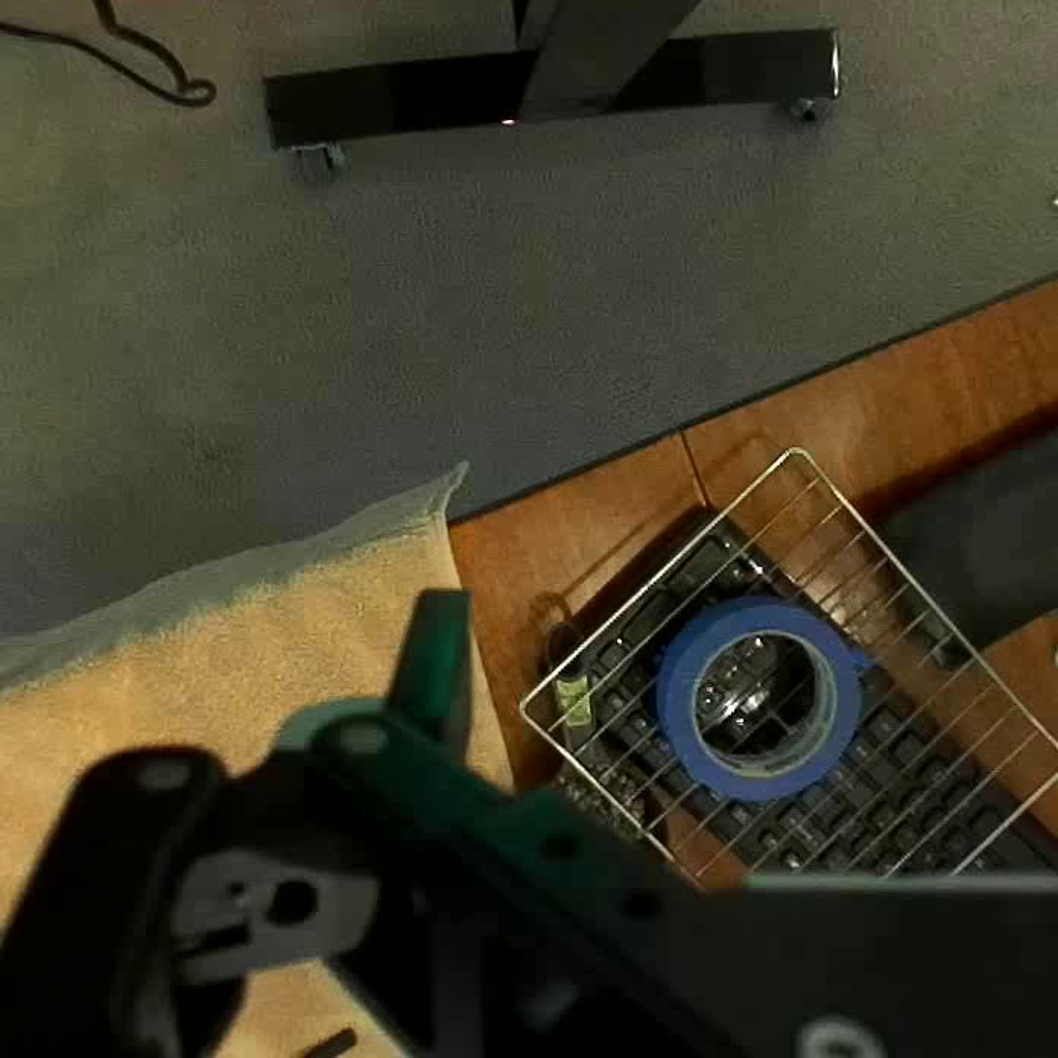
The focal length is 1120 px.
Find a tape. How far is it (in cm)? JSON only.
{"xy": [772, 774], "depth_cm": 59.9}
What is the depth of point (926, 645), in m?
0.64
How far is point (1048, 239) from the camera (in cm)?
142.3
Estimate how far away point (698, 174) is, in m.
1.38
